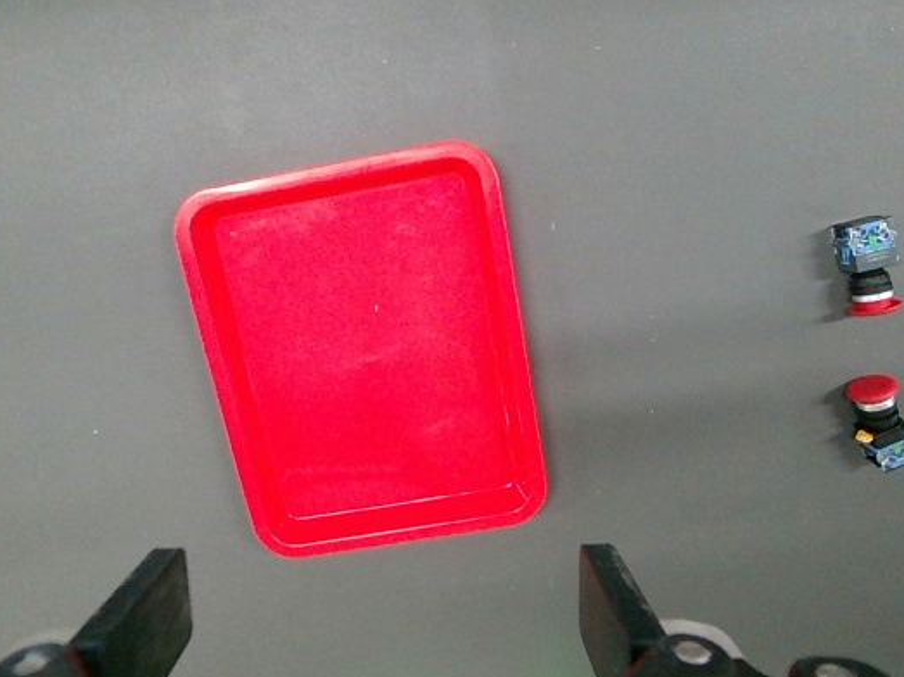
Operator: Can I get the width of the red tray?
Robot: 267 mm wide.
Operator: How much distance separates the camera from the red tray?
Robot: I'd say 574 mm.
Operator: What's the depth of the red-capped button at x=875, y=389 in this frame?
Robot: Roughly 564 mm.
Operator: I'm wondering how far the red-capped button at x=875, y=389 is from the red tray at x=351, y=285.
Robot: They're about 454 mm apart.
